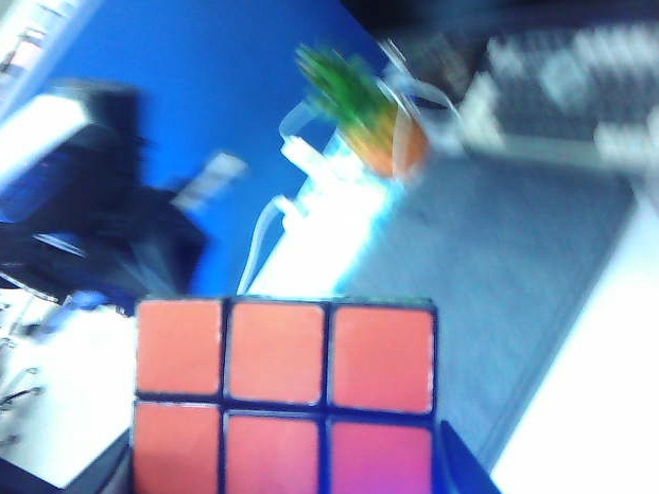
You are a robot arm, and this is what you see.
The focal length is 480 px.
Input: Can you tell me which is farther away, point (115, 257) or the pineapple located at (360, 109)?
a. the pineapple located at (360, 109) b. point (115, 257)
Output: a. the pineapple located at (360, 109)
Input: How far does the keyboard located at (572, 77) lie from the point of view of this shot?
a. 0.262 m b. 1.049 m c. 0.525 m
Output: c. 0.525 m
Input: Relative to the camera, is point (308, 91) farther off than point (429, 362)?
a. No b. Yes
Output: b. Yes
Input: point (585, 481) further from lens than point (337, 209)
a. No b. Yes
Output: a. No
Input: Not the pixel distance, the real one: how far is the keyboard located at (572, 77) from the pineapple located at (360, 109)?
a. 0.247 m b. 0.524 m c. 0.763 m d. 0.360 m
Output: a. 0.247 m
